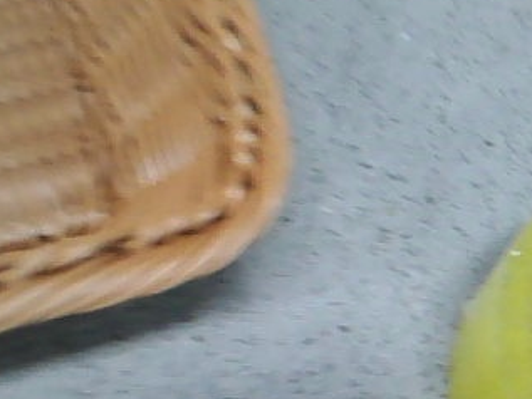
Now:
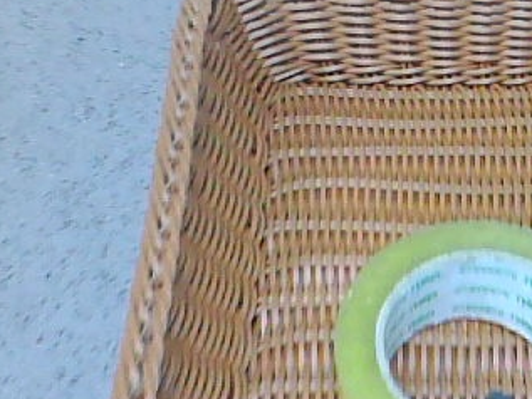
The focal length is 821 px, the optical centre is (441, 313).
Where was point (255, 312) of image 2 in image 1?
out of view
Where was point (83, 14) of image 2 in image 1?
out of view
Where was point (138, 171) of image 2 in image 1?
out of view
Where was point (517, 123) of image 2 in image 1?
out of view
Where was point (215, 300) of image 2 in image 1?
out of view
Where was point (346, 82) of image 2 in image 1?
out of view
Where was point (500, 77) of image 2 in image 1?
out of view
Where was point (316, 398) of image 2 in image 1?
out of view
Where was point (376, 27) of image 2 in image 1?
out of view
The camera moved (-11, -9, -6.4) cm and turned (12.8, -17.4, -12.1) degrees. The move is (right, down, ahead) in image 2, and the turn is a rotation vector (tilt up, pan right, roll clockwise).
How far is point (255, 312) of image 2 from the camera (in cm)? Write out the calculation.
Match in image 1: out of view, so can't triangulate
Depth ~ 36.2 cm
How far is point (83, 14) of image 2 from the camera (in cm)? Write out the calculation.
Match in image 1: out of view, so can't triangulate
Depth ~ 46.4 cm
